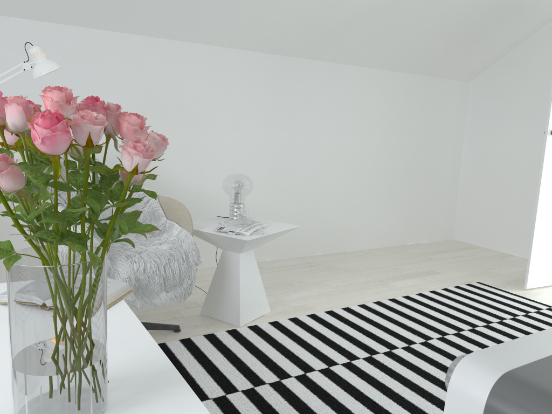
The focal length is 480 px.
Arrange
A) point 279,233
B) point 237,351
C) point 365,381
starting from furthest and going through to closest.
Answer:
point 279,233
point 237,351
point 365,381

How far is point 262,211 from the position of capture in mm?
3799

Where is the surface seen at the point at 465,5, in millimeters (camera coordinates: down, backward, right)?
(-1524, -3618, 1434)

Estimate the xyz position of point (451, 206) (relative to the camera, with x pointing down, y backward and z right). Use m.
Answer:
(0.00, -4.97, 1.83)

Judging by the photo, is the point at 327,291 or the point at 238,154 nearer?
the point at 327,291

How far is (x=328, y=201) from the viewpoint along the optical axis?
13.5ft

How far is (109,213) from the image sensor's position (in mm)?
2548

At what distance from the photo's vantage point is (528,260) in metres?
3.41

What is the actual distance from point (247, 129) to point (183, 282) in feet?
5.35

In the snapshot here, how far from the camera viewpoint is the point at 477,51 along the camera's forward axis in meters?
4.29

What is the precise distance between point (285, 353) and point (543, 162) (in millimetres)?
2290

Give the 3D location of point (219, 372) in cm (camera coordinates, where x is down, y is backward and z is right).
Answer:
(72, -208, -25)

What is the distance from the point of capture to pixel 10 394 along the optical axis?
951 millimetres

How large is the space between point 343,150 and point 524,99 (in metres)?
1.76

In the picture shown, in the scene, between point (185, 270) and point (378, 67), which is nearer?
point (185, 270)

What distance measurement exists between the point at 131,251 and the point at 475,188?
12.4 ft

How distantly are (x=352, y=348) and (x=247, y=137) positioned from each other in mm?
1852

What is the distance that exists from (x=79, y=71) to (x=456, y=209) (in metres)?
3.83

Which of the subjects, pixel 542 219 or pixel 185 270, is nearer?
pixel 185 270

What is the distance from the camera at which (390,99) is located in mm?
4302

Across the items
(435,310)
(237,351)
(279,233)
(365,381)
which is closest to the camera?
(365,381)

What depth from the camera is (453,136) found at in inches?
190

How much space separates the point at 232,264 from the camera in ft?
8.68
